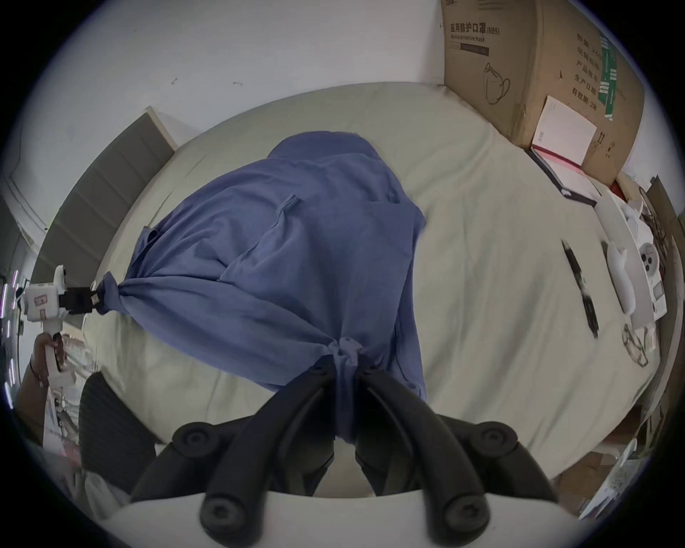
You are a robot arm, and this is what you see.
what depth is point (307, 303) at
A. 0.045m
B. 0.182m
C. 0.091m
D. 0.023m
B
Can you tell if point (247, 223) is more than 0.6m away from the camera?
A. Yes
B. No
B
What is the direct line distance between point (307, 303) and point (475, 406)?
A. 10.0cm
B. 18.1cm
B
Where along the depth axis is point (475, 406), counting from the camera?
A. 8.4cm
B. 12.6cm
B
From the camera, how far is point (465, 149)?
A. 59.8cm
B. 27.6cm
B
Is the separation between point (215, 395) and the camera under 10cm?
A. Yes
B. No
B
